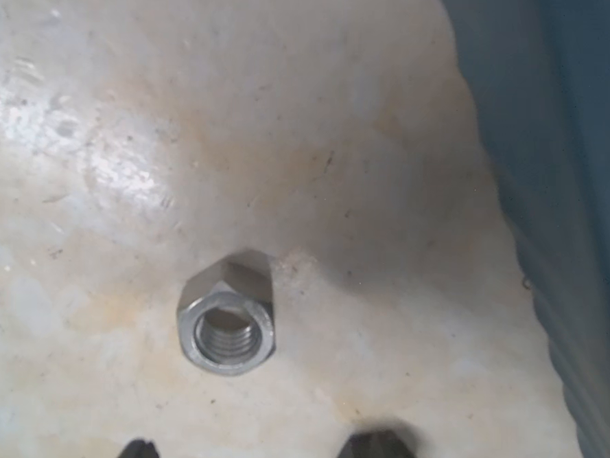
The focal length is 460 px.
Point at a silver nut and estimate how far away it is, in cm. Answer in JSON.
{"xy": [223, 314], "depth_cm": 12.2}
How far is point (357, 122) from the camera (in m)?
0.11
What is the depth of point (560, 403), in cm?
14.1
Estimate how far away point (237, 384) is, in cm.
13.7
